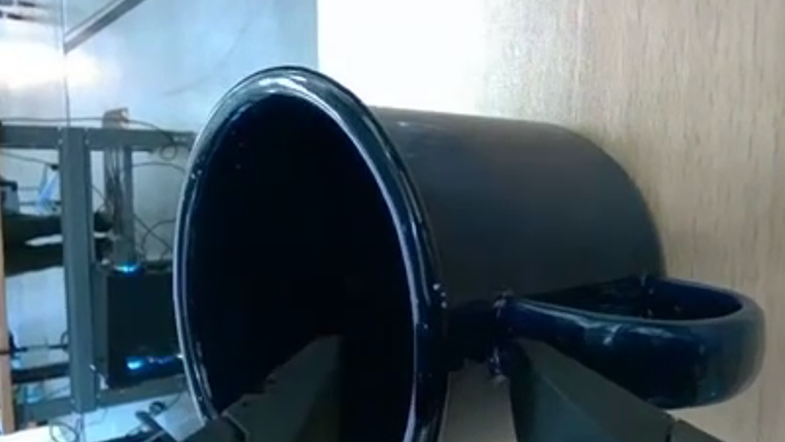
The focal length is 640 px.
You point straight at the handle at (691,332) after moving 3.8 cm right and 1.1 cm up.
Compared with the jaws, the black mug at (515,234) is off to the right.
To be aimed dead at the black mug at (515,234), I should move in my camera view up.
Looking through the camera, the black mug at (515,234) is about 12.1 cm away.
